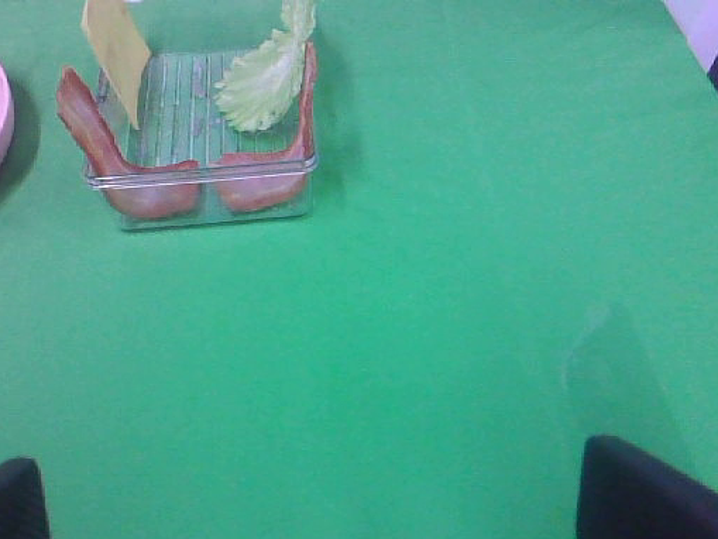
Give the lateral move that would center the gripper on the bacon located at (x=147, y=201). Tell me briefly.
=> Should be 8.5 cm left.
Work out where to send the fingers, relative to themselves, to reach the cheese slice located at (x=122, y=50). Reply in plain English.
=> To get to the cheese slice located at (x=122, y=50): 11.4 cm left, 6.7 cm up and 41.7 cm forward.
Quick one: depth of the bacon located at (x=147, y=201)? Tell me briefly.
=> About 41.8 cm.
